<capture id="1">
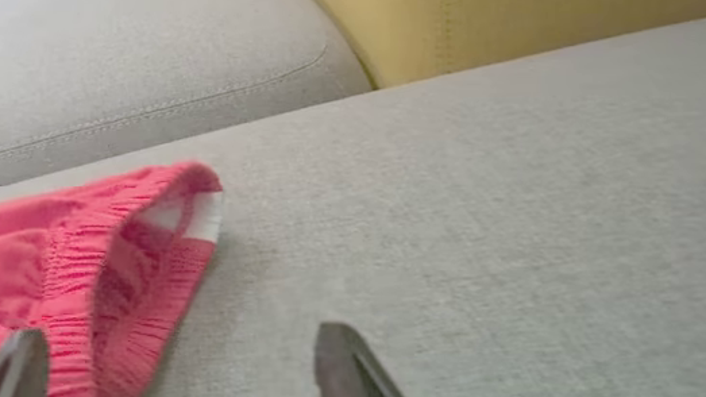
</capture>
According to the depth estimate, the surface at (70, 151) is 526 mm from the camera.
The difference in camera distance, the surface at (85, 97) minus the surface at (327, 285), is 320 mm.
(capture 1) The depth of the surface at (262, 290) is 226 mm.
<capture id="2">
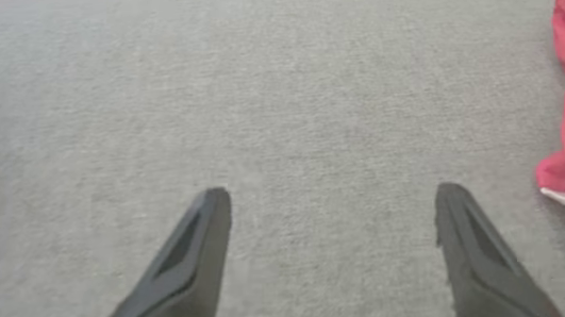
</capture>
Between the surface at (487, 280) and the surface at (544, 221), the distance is 116 mm.
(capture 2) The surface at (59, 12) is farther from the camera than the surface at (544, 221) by 160 mm.
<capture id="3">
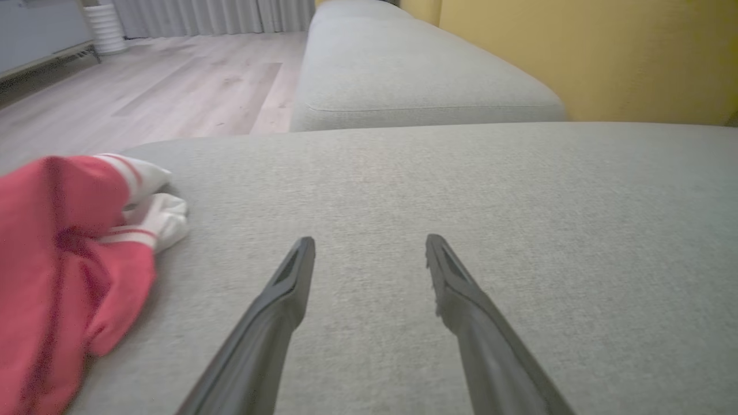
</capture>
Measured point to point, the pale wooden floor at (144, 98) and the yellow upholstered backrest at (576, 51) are 1918 mm apart.
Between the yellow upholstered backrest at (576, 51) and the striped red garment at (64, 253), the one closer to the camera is the striped red garment.
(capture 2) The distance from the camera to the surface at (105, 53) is 283 mm.
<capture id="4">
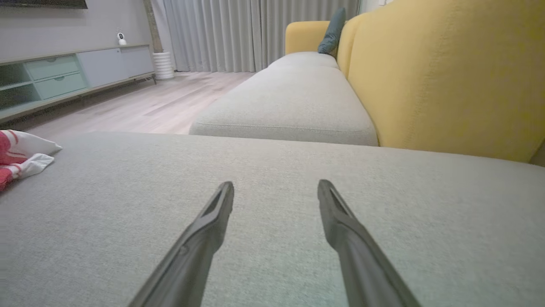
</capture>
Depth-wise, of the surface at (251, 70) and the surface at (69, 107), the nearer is the surface at (69, 107).
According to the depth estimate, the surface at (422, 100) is 435 mm from the camera.
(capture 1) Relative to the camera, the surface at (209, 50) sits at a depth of 585 mm.
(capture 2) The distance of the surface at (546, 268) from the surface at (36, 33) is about 294 mm.
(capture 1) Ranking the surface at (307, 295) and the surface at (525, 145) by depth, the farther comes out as the surface at (525, 145).
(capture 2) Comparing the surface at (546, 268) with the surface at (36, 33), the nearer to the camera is the surface at (546, 268).
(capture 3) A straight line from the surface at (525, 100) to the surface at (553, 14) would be 280 mm long.
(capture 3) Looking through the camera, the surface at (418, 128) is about 349 mm away.
